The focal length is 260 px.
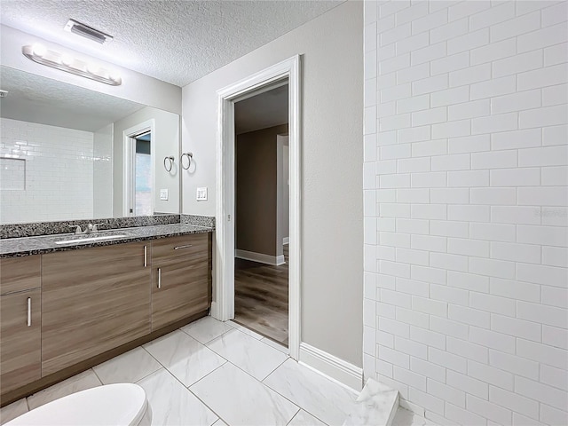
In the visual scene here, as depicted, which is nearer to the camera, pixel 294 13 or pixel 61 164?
pixel 294 13

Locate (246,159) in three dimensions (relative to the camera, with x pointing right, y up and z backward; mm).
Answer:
(-750, 1068, -5086)

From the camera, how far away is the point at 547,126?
1.00 meters

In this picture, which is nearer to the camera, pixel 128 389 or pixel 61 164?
pixel 128 389

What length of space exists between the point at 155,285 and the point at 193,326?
0.57 metres

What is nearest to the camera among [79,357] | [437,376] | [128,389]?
[128,389]

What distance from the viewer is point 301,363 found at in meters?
1.78

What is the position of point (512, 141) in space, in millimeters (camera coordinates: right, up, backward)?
(942, 294, -1054)

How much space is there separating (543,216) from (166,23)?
233 cm

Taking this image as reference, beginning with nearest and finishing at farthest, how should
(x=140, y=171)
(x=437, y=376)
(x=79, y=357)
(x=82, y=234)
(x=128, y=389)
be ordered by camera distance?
(x=128, y=389), (x=437, y=376), (x=79, y=357), (x=82, y=234), (x=140, y=171)

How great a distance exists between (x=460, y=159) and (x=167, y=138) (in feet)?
8.40

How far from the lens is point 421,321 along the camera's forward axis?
1289mm

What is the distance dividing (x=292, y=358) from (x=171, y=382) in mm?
799

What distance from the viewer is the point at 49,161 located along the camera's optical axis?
1.97m

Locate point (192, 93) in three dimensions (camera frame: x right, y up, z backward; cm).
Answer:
(-94, 123, -263)

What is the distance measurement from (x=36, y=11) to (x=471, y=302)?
9.58 feet

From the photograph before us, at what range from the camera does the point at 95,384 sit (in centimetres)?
157

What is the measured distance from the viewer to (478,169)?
1.12 metres

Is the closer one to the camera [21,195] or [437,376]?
[437,376]

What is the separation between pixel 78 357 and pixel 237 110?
3246mm

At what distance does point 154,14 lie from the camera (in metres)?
1.63

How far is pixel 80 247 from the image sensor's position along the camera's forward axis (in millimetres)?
1609

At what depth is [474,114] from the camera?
44.4 inches
